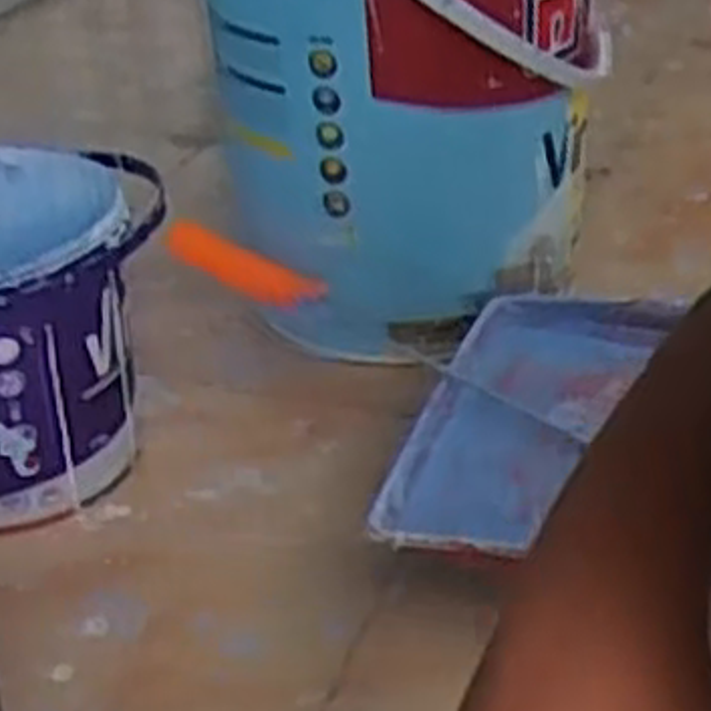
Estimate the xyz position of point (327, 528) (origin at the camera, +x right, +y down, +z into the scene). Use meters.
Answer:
(-0.017, 0.108, 0.901)

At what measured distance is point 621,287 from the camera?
1122mm

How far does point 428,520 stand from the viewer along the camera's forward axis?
0.817 m

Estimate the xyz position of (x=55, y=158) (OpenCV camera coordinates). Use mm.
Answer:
(-205, -136, 975)

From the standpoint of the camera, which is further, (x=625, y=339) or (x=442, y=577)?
(x=625, y=339)

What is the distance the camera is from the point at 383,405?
3.299ft

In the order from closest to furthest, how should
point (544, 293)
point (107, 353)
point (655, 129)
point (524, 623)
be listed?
point (524, 623) < point (107, 353) < point (544, 293) < point (655, 129)

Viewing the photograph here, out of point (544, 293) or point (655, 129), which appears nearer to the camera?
point (544, 293)

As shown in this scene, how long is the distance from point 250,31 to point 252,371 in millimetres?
269

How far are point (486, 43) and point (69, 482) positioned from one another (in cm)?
39.3

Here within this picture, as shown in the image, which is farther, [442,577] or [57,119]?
[57,119]

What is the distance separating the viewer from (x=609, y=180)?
51.15 inches

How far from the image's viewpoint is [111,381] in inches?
36.30

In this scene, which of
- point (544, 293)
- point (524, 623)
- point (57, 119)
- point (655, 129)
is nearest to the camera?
point (524, 623)

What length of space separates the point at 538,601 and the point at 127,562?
0.544 m

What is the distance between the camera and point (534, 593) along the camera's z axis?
388 millimetres

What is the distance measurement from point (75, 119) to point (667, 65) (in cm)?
67.3

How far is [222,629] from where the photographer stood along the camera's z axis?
0.825 metres

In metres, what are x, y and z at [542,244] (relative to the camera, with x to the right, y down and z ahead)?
(0.139, -0.082, 1.033)

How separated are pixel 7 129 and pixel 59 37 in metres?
0.245

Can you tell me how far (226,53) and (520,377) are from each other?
314 millimetres

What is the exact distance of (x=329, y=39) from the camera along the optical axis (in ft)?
3.016

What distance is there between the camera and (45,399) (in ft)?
2.906
